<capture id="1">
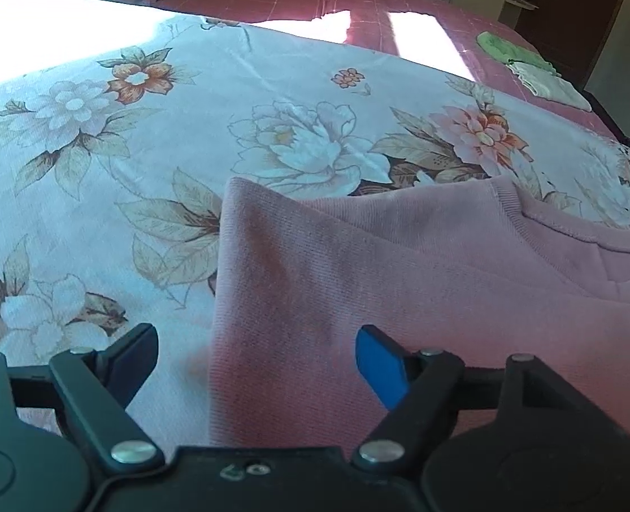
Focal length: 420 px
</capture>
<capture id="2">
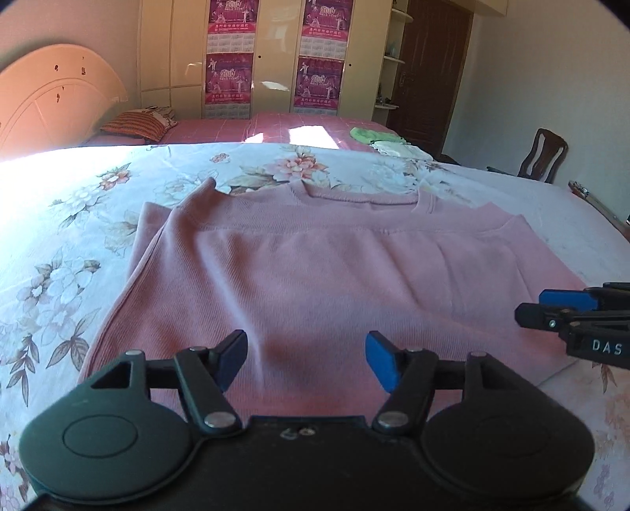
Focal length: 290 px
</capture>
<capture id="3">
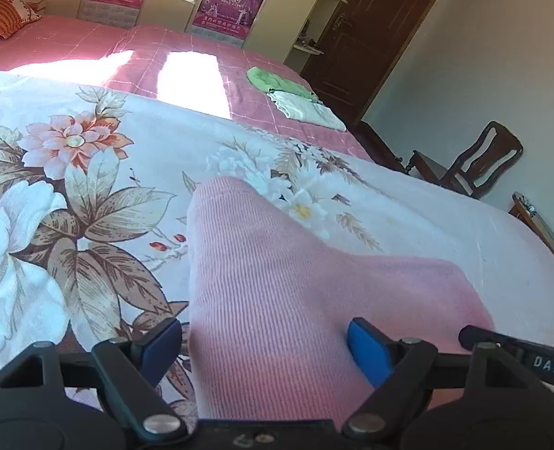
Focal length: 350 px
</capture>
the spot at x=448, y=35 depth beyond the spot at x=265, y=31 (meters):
0.38
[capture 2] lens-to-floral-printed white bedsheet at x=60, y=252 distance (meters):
0.24
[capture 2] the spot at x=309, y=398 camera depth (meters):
0.17
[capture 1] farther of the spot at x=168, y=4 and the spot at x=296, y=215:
spot at x=168, y=4
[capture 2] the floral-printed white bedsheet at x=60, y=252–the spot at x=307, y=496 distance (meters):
0.34
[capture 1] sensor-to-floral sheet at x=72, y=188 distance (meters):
0.21
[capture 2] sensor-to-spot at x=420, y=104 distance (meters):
2.83
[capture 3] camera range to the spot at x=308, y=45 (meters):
2.62
